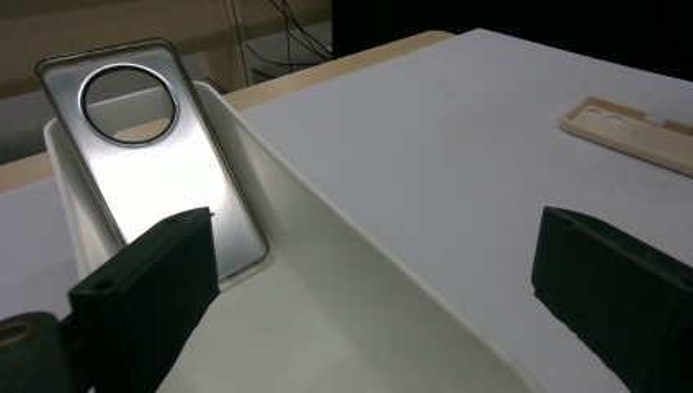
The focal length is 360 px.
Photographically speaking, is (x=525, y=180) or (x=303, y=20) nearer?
(x=525, y=180)

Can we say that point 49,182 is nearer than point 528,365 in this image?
No

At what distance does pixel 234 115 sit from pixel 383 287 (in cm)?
13.7

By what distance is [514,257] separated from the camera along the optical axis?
25.1 centimetres

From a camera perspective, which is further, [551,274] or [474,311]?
[474,311]

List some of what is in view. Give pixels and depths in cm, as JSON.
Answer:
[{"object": "white oblong tray", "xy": [368, 271], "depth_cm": 14.5}]

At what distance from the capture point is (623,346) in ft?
0.227

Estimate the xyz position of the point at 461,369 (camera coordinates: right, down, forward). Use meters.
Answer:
(0.039, 0.057, 0.118)

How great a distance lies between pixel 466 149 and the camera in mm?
353

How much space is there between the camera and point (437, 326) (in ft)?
0.392

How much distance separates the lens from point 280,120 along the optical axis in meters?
0.398

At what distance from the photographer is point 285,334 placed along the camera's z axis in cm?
20.5

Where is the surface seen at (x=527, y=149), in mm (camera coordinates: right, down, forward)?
(182, -47, 355)

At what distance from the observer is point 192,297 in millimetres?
81

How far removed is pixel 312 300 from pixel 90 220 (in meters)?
0.127

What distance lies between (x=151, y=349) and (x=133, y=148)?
0.638 ft

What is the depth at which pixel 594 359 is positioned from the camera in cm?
19.7

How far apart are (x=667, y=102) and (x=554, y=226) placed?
1.578ft
